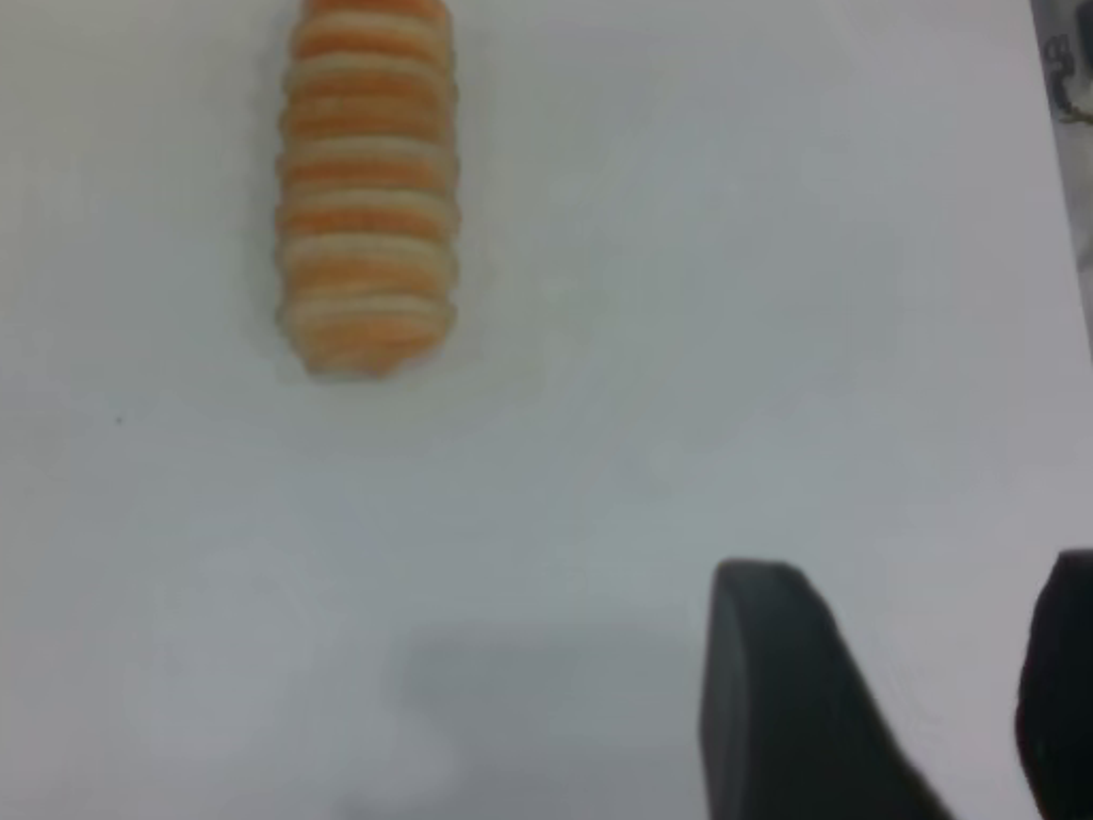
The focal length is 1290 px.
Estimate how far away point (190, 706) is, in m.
0.426
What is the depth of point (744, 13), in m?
0.506
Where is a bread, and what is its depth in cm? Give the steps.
Pixel: (367, 169)
Edge pixels: (278, 173), (459, 173)
Size in the image = 459 − 278 = 181 px
Real size ≈ 6.3 cm
Distance = focal length × real size / size in the image = 1290 × 6.3 / 181 = 44.9 cm
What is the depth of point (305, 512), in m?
0.444
